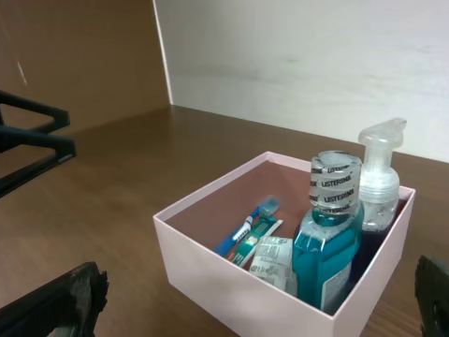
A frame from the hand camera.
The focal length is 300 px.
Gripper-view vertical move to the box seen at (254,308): down
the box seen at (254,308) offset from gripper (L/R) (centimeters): right: 0.6
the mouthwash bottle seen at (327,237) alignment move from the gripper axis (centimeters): right: 5.1 / down: 4.9
